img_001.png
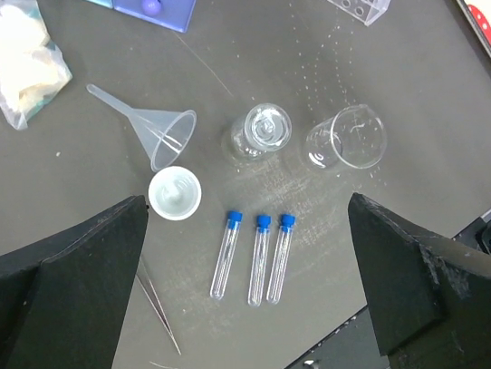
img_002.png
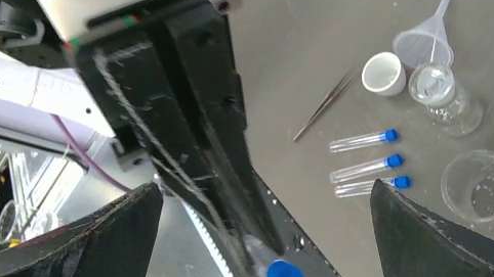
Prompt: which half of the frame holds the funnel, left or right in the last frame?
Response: right

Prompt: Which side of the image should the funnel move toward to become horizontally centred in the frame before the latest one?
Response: right

